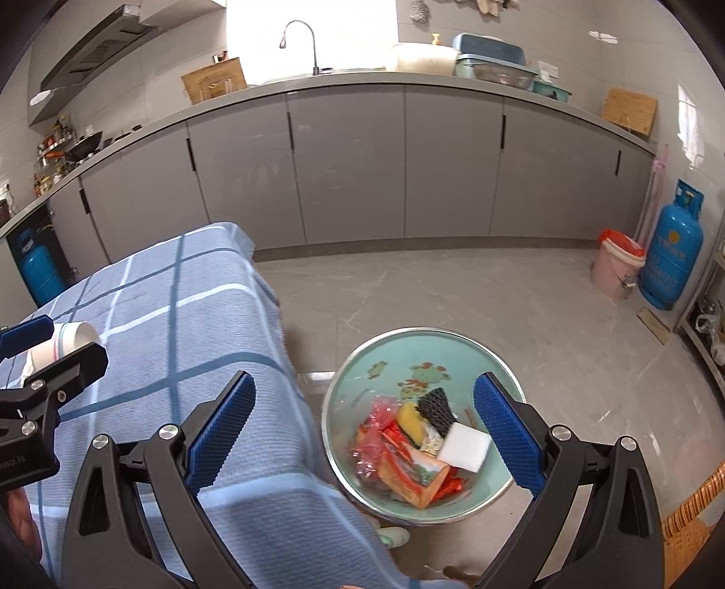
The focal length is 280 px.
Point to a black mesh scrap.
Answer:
(435, 408)

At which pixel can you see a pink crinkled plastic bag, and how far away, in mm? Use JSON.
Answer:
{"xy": [379, 419], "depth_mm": 352}

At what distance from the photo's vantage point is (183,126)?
783 mm

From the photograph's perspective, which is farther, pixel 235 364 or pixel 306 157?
pixel 306 157

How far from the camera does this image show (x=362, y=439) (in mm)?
315

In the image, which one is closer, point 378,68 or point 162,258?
point 162,258

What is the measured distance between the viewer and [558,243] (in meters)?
1.220

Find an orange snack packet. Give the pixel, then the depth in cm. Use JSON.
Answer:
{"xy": [408, 480], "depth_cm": 26.3}

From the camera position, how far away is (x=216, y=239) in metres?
0.376

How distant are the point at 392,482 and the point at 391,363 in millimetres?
156

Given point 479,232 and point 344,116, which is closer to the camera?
point 344,116

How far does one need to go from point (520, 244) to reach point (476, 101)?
728mm

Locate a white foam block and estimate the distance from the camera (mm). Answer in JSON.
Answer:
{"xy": [465, 446], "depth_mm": 290}

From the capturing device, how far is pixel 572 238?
119.2 cm

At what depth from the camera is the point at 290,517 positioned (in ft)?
0.355

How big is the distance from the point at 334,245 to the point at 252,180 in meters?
0.454

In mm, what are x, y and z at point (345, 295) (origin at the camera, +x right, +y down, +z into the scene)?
(-66, -10, 1044)

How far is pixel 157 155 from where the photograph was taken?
835 mm

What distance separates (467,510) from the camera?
0.608 feet

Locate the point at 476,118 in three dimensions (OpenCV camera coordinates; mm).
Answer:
(437, -689, 849)

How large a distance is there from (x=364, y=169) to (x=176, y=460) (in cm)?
107.6
